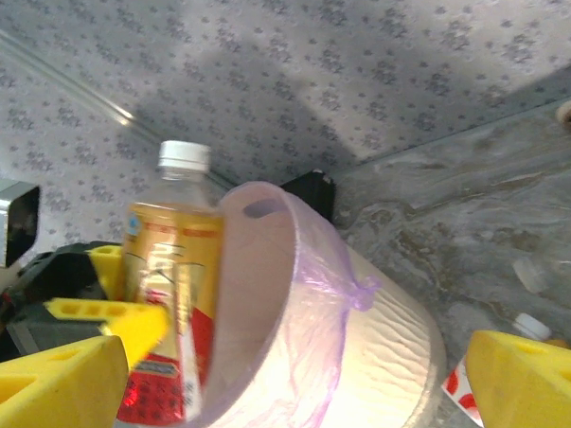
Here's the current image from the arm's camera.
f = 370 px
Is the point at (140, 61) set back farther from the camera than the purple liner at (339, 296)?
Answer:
Yep
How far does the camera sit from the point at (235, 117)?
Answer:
Roughly 78.0 centimetres
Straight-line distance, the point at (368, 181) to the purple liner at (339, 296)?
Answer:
Roughly 46.8 centimetres
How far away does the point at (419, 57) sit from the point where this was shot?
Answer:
Roughly 54.3 centimetres
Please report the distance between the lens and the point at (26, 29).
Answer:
Roughly 70.8 centimetres
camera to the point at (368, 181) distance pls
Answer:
Roughly 73.8 centimetres
